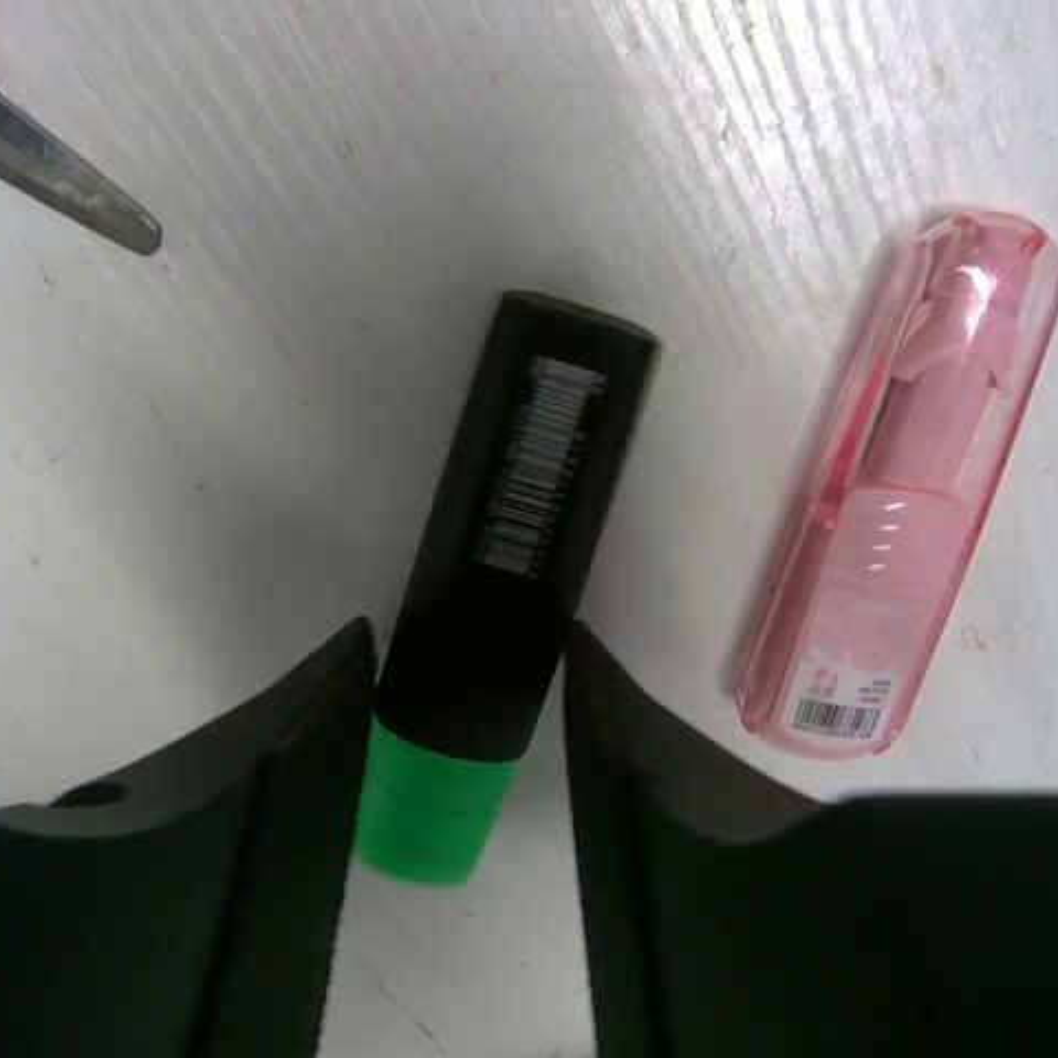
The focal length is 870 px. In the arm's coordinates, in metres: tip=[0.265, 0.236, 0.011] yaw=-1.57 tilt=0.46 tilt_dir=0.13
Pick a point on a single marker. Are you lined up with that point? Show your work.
Single marker: at (503, 554)
Going straight down, the gripper lands at: (466, 637)
Offset right in the image ≈ 0.007 m
Offset up in the image ≈ 0.022 m
Image right, in the arm's axes = (cos(yaw), sin(yaw)) = (cos(-1.57), sin(-1.57)) = (0.001, -1.000)
Image up, in the arm's axes = (-sin(yaw), cos(yaw)) = (1.000, 0.001)
Move = offset right × image right + offset up × image up = 0.007 × (0.001, -1.000) + 0.022 × (1.000, 0.001) = (0.022, -0.007) m
New position = tip + move = (0.265, 0.236) + (0.022, -0.007) = (0.287, 0.229) m
Length of the move = √(0.022² + (-0.007)²) = 0.023 m
Lined up (within 0.02 m)? 0.023 ≥ 0.02, so no
